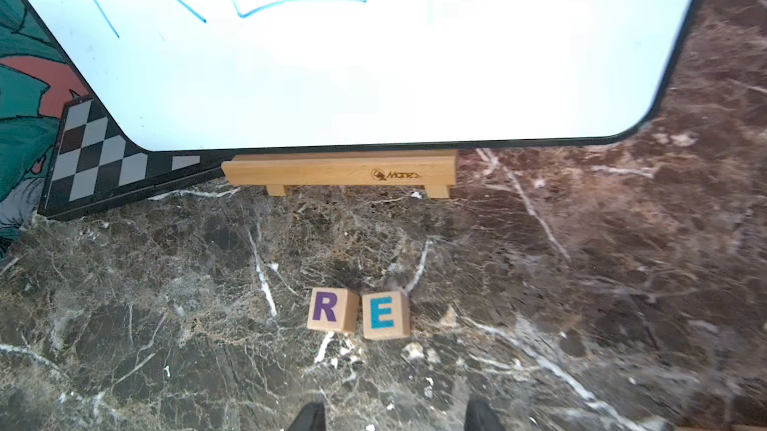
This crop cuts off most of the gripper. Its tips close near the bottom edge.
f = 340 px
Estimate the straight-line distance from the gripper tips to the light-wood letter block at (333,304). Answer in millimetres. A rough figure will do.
160 millimetres.

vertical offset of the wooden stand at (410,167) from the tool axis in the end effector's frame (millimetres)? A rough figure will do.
17 millimetres up.

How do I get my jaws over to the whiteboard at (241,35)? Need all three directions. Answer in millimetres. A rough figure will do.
101 millimetres left, 96 millimetres up, 188 millimetres forward.

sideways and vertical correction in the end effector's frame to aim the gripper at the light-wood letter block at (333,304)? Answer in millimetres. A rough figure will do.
44 millimetres left, 71 millimetres down.

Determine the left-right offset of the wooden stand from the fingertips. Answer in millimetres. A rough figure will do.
12 millimetres right.

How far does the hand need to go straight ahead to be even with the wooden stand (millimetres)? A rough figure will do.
170 millimetres.

